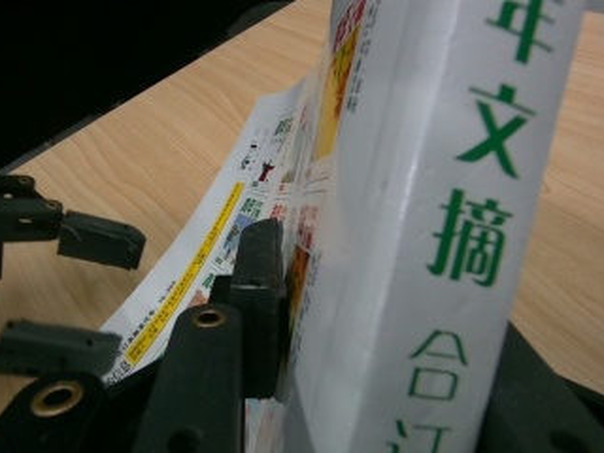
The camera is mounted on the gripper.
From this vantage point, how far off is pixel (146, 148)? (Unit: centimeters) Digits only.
31.4
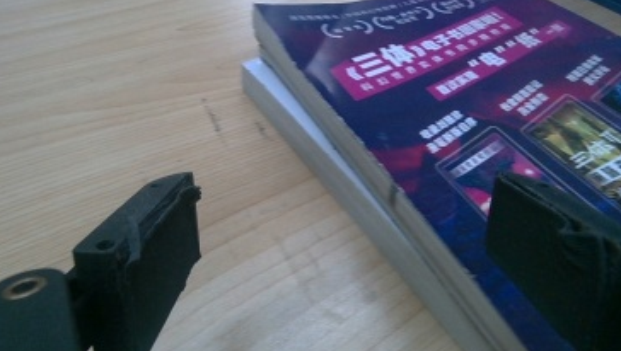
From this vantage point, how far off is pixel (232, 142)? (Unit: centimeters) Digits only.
19.3
